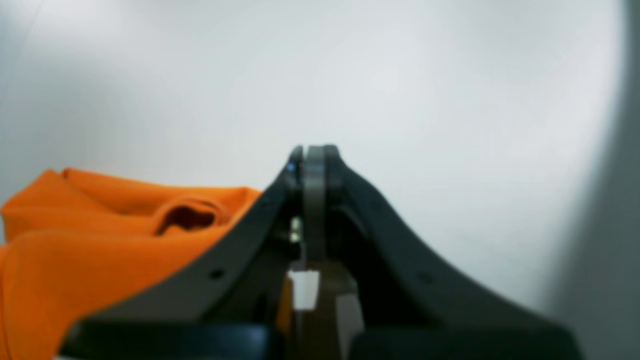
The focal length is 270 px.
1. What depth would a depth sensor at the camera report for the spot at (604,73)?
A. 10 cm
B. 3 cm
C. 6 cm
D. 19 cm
A. 10 cm
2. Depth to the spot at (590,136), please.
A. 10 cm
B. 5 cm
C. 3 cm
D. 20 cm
A. 10 cm
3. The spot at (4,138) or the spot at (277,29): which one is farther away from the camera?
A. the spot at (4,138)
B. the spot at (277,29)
A. the spot at (4,138)
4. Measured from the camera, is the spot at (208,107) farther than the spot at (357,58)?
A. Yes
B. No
A. Yes
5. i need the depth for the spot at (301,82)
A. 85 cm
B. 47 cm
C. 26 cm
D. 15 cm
D. 15 cm
